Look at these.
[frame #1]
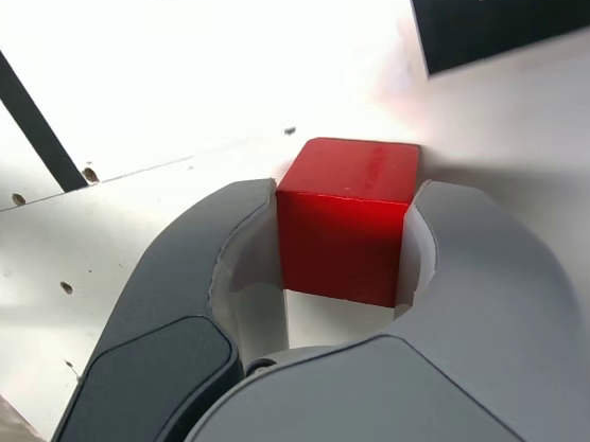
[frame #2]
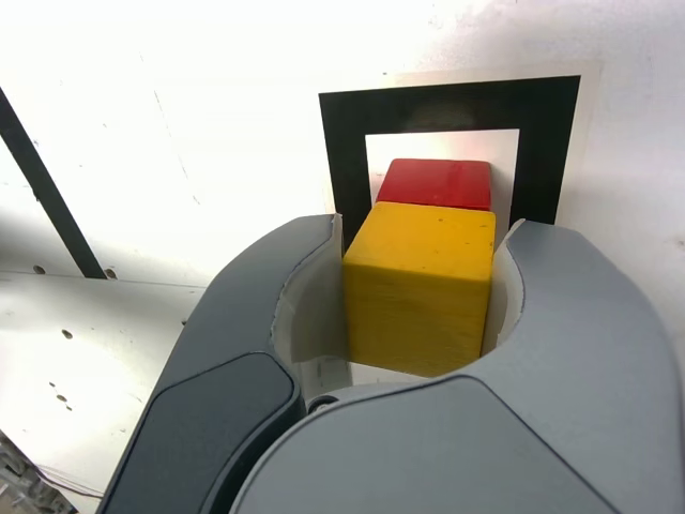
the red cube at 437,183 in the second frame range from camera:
153 mm
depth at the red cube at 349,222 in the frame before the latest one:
117 mm
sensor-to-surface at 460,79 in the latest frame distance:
156 mm
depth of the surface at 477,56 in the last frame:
150 mm
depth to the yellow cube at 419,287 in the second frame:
105 mm
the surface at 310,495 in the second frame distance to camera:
51 mm
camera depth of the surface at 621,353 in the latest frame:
64 mm
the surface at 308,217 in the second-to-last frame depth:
121 mm
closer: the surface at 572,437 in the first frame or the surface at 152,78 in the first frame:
The surface at 572,437 in the first frame
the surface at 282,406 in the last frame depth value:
66 mm
